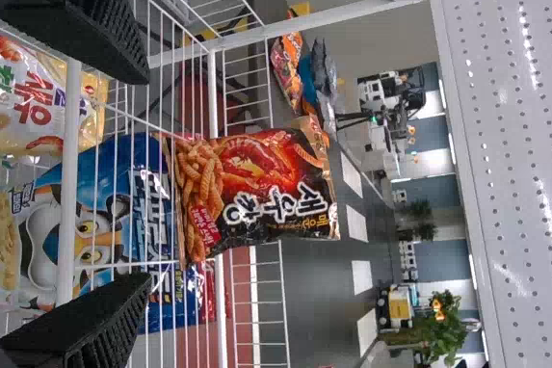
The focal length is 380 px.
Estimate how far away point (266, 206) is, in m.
0.467
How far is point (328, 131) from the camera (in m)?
1.809
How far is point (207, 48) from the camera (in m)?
0.625
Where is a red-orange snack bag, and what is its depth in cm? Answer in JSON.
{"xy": [259, 188], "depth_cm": 46.7}
